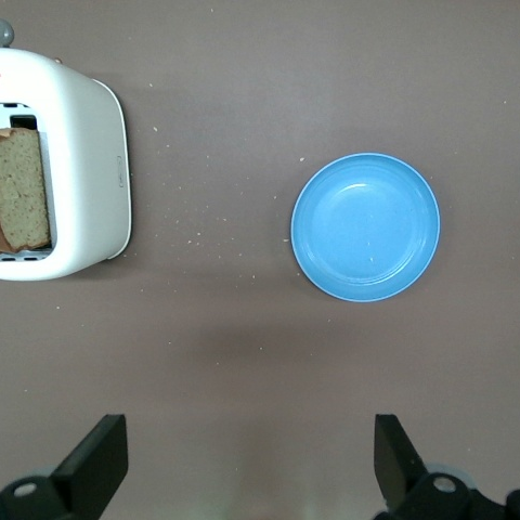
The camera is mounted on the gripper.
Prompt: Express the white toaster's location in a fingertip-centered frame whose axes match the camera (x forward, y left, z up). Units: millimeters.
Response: (262, 187, 177)

